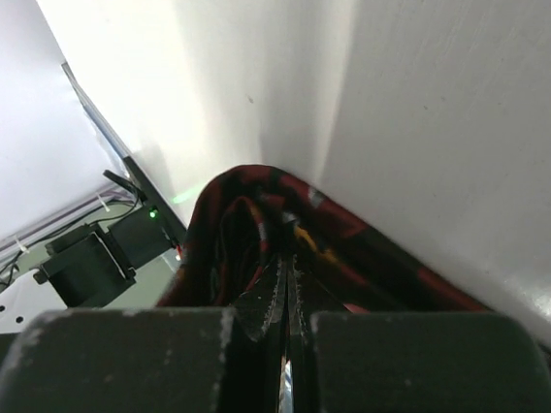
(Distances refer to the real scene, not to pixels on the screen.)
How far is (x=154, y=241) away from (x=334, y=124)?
38.0 cm

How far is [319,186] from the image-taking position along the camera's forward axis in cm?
14.2

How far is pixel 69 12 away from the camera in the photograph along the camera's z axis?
320mm

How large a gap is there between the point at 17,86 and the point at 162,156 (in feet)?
1.223

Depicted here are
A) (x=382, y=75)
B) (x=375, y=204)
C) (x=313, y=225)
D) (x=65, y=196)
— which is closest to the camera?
(x=382, y=75)

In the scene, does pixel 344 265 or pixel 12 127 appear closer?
pixel 344 265

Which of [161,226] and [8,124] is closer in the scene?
[161,226]

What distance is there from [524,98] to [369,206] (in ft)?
0.203

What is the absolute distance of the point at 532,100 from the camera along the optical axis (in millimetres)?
64

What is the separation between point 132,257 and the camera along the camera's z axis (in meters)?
0.438

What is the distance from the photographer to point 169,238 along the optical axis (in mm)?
456

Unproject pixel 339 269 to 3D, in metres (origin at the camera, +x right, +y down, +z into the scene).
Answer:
(0.023, 0.024, 0.138)

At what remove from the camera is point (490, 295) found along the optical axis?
96 millimetres

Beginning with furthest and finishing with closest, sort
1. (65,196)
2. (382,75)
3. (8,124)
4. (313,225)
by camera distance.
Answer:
(65,196), (8,124), (313,225), (382,75)

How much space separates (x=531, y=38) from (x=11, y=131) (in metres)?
0.693

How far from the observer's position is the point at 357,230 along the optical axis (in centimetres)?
12.9

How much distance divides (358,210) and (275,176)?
42 mm

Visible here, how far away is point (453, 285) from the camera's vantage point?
0.347 ft

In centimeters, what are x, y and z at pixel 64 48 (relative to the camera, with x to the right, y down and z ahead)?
(-25.0, -18.7, 44.4)

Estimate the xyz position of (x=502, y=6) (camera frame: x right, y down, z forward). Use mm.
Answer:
(38, -33, 60)

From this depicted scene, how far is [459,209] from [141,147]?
0.349m

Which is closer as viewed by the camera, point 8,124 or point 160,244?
point 160,244

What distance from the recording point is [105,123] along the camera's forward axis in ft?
1.624
